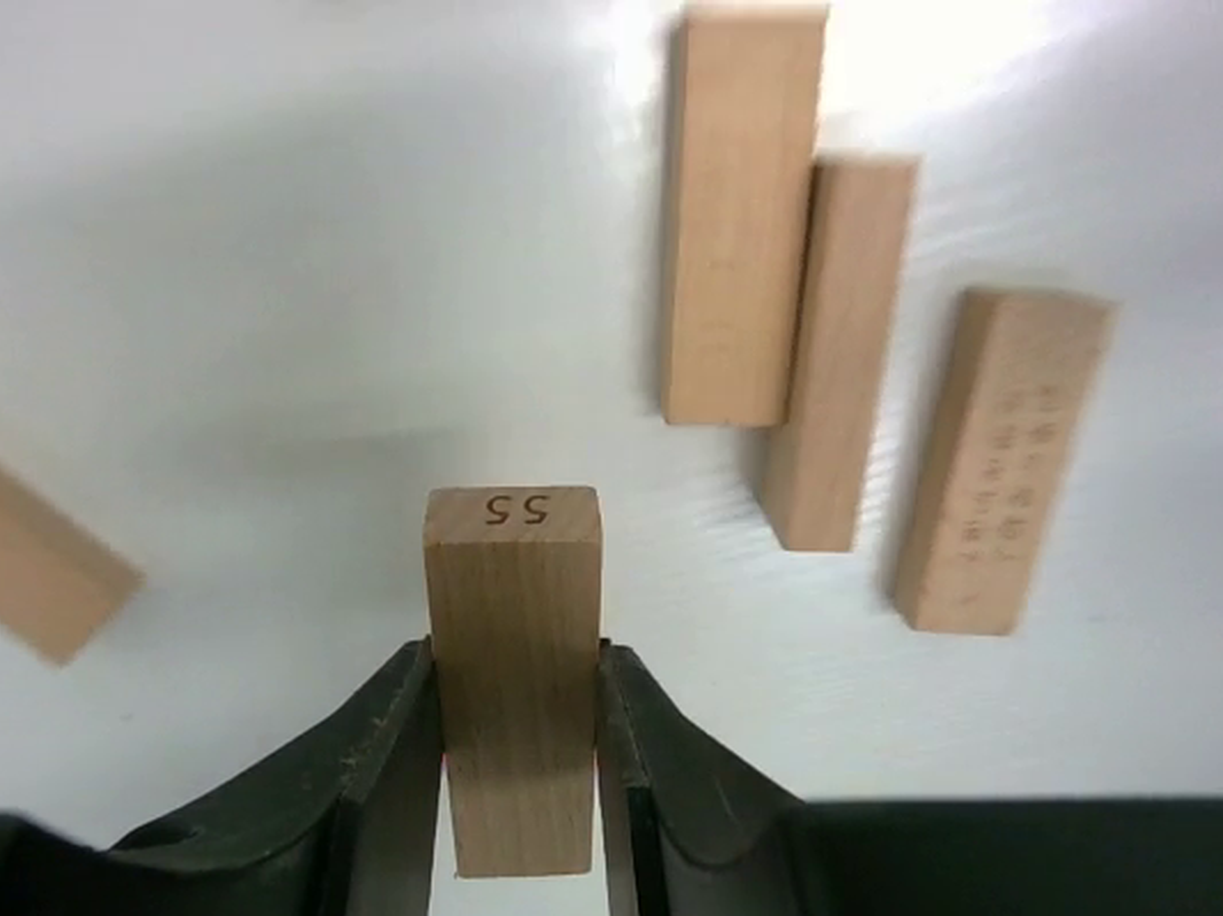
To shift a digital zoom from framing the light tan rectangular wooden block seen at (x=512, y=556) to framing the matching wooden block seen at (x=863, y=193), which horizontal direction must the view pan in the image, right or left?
Right.
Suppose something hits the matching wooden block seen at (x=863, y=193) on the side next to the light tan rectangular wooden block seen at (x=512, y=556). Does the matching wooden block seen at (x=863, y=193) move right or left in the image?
Right.
